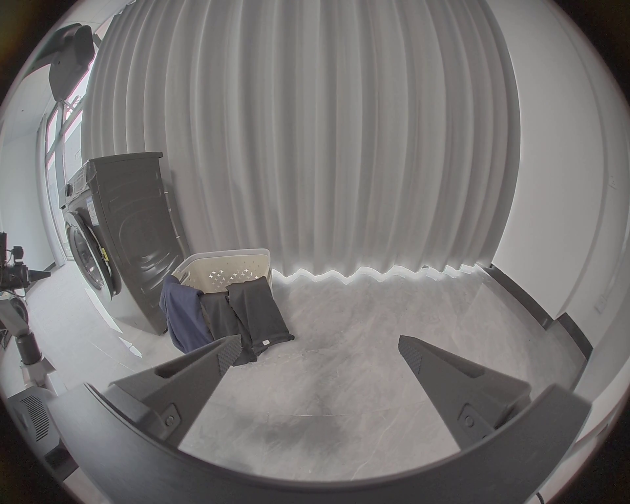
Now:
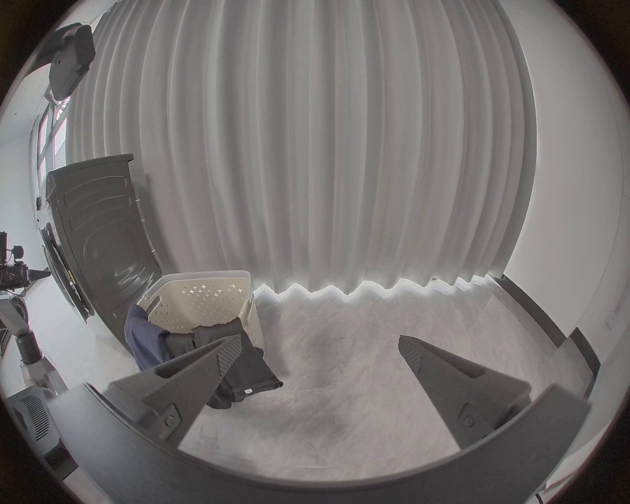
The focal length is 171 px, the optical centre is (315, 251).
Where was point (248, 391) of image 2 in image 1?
[266, 342]
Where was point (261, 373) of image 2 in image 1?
[277, 326]
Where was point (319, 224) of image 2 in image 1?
[322, 215]
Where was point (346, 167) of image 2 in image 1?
[345, 168]
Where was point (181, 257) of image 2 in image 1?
[200, 245]
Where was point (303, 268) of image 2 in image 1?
[309, 254]
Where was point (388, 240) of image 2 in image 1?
[381, 229]
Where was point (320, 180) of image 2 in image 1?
[323, 179]
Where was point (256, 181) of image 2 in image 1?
[270, 180]
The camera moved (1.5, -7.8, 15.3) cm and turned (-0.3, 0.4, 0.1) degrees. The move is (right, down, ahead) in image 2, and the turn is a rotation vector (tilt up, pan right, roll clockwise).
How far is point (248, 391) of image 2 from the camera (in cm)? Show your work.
Match in image 1: (266, 342)
Lens distortion: too large to triangulate
Depth by eye ≈ 36.7 cm
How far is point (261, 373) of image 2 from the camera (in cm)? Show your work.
Match in image 1: (277, 326)
Lens distortion: too large to triangulate
Depth by eye ≈ 37.4 cm
